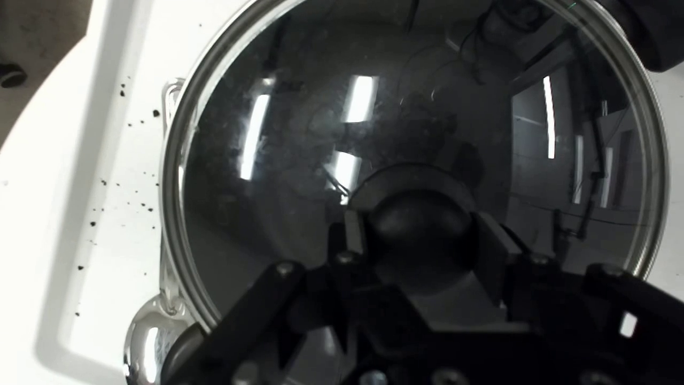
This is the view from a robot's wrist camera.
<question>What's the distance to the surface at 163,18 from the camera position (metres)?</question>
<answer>It's about 0.317 m away.</answer>
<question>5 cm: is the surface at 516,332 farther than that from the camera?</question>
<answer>yep</answer>
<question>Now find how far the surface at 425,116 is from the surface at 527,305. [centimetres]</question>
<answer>About 11.1 cm.</answer>
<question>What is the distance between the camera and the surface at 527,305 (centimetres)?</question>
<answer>10.7 cm from the camera.</answer>
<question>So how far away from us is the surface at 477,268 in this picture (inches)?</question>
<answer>Roughly 6.3 in from the viewpoint.</answer>
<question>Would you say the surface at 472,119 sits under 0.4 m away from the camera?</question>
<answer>yep</answer>
